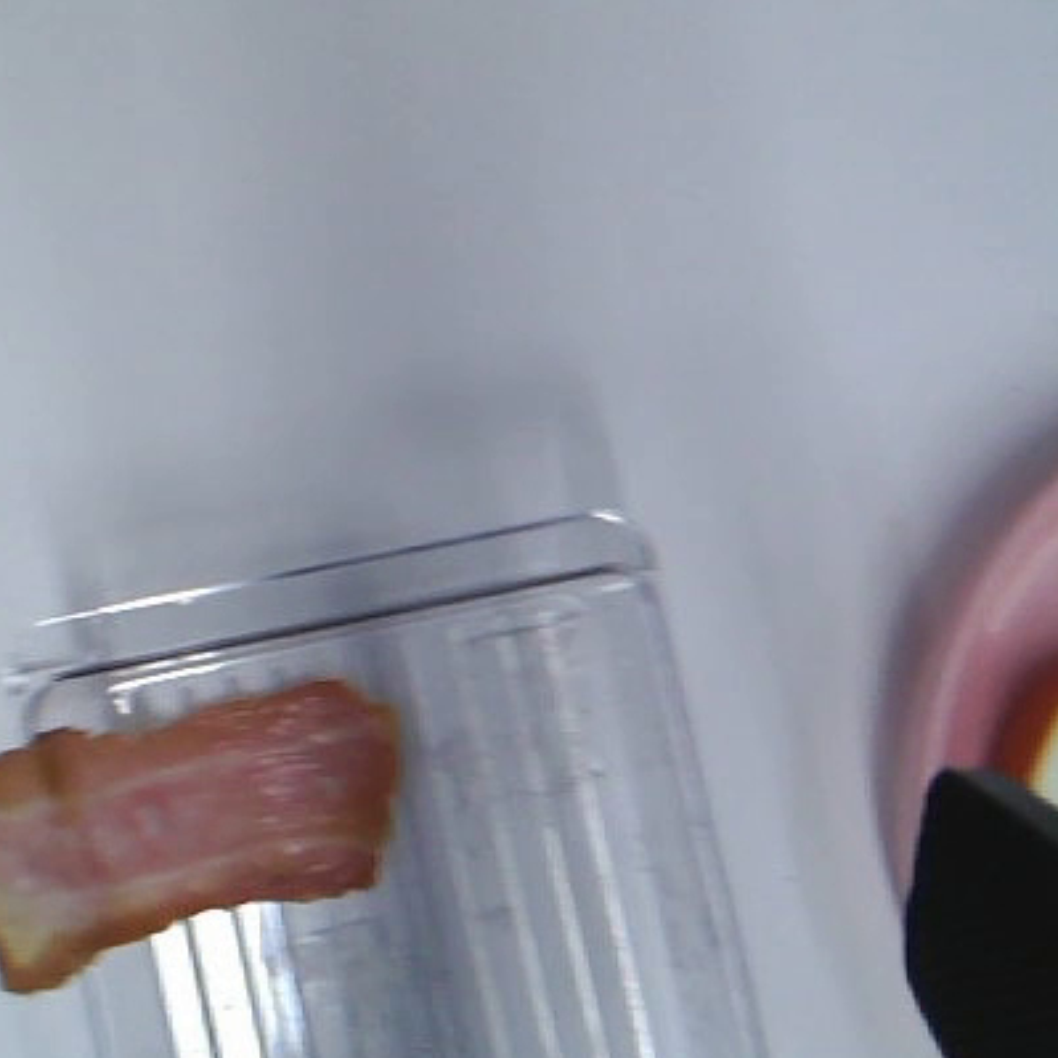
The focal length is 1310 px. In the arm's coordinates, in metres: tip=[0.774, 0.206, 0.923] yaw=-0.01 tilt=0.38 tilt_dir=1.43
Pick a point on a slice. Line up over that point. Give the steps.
Slice: at (91, 839)
Spot straight below the gripper: (323, 668)
Gap right in the picture ≈ -0.049 m
Gap up in the picture ≈ -0.031 m
Picture right, in the arm's axes = (cos(yaw), sin(yaw)) = (cos(-0.01), sin(-0.01)) = (1.000, -0.010)
Picture up, in the arm's axes = (-sin(yaw), cos(yaw)) = (0.010, 1.000)
Move = gap right × picture right + gap up × picture up = -0.049 × (1.000, -0.010) + (-0.031) × (0.010, 1.000) = (-0.049, -0.031) m
Goal = tip + move = (0.774, 0.206) + (-0.049, -0.031) = (0.725, 0.175) m
Distance to move = √((-0.049)² + (-0.031)²) = 0.058 m
Already lined up (within 0.02 m)? 0.058 ≥ 0.02, so no
